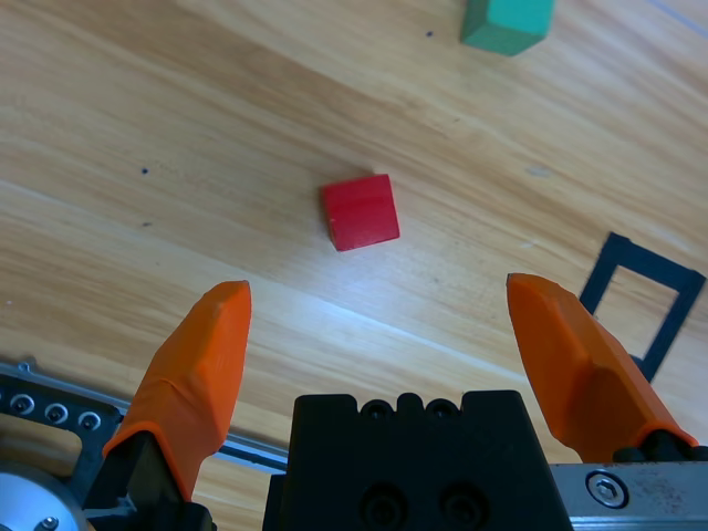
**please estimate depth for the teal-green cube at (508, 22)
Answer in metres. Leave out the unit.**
0.252

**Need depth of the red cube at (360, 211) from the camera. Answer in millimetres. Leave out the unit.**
262

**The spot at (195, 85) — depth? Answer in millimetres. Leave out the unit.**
271

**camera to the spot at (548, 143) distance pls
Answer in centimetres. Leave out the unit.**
31.2

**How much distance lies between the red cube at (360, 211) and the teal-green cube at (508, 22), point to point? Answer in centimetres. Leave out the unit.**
14.0

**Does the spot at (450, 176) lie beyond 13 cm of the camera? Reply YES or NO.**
YES.

